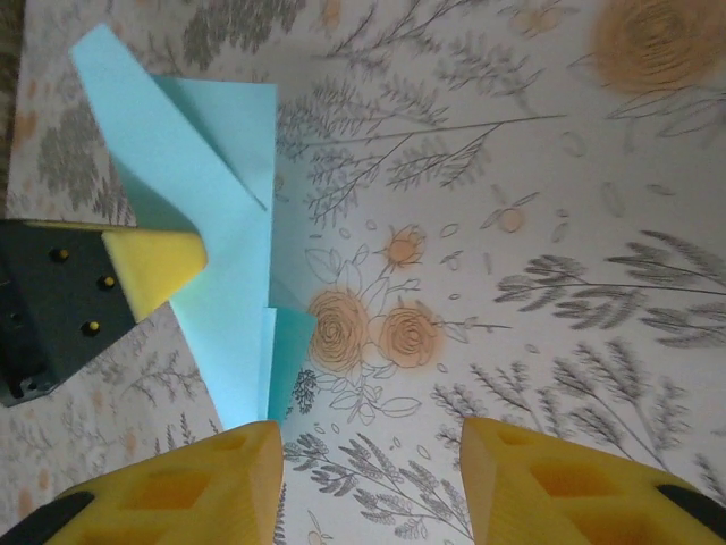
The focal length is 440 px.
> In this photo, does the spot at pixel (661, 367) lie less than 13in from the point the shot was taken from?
yes
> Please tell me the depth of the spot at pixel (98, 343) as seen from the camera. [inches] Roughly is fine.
About 6in.
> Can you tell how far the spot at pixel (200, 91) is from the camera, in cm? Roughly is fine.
The depth is 19cm.
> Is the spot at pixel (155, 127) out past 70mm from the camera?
yes
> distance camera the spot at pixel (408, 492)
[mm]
Maybe 189mm.
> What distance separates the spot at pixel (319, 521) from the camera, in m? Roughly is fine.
I'd say 0.22m.
